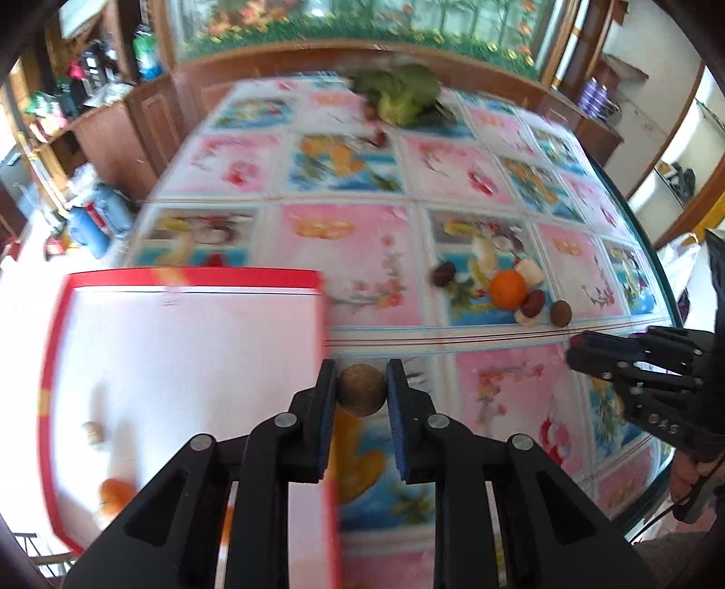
### does the point at <164, 418> sit further than 36 centimetres away from the lens
No

### depth of the point at <414, 512>
In cm, please. A rough figure will do. Tell me briefly.
Close to 14 centimetres.

### Depth reading at the point at <351, 364>, in cm? A rough figure will do. Tell me briefly.
The depth is 19 centimetres.

### Do you think the point at <251, 74> or the point at <457, 381> is closer to the camera? Tell me briefly.
Closer: the point at <457, 381>

### Find the depth of the point at <171, 352>. In cm, please. A rough figure will do. Tell me briefly.
The camera is 17 centimetres from the point at <171, 352>.

### Give me the depth of the point at <347, 171>. In cm, please. A rough figure will do. Tell me briefly.
Estimated at 29 centimetres.

### Quick check: how far is the point at <164, 418> from the point at <171, 352>, in cm? A rough figure will do. Tell me briefly.
I get 5 centimetres.

